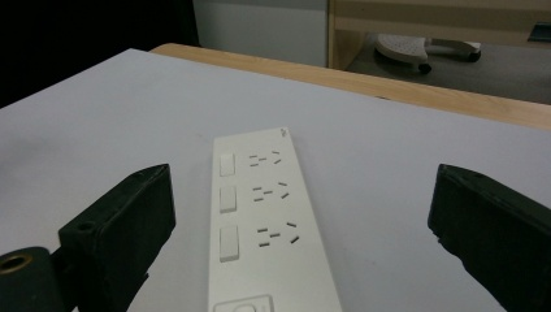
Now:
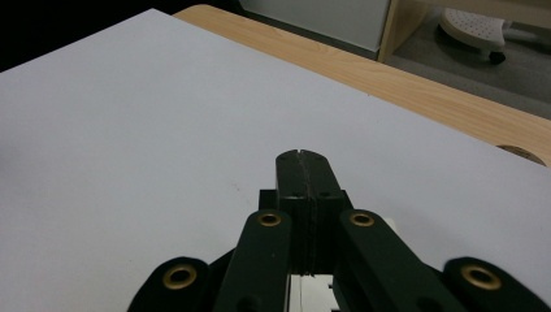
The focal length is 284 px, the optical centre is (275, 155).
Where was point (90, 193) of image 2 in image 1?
[104, 152]
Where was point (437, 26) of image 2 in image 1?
[374, 50]
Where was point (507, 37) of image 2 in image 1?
[430, 52]
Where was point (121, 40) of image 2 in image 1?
[110, 70]
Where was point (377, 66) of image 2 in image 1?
[297, 66]
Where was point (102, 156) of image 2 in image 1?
[108, 134]
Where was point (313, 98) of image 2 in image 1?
[250, 85]
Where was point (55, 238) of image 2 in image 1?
[85, 175]
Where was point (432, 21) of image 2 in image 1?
[370, 47]
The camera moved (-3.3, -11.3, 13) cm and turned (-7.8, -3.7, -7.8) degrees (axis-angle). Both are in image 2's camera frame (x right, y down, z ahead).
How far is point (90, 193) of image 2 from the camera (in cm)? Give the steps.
In image 1: (104, 152)
Lens distortion: small
Corrected for the turn = (104, 152) rotated by (7.8, 3.7, 7.8) degrees = (130, 92)
Shift in y = 92 - 193 = -101 px
Pixels from centre = 92 - 155 = -63 px
Depth = (focal length × move down - pixels from centre × move ahead) / shift = (284 × (-11.3) - (-63) × 13) / (-101) = (-3209.2 - (-819)) / (-101) = -2390.2 / (-101) = 23.7 cm
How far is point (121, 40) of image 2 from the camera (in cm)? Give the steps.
In image 1: (110, 70)
Lens distortion: small
Corrected for the turn = (110, 70) rotated by (7.8, 3.7, 7.8) degrees = (141, 8)
Shift in y = 8 - 40 = -32 px
Pixels from centre = 8 - 155 = -147 px
Depth = (focal length × move down - pixels from centre × move ahead) / shift = (284 × (-11.3) - (-147) × 13) / (-32) = (-3209.2 - (-1911)) / (-32) = -1298.2 / (-32) = 40.6 cm
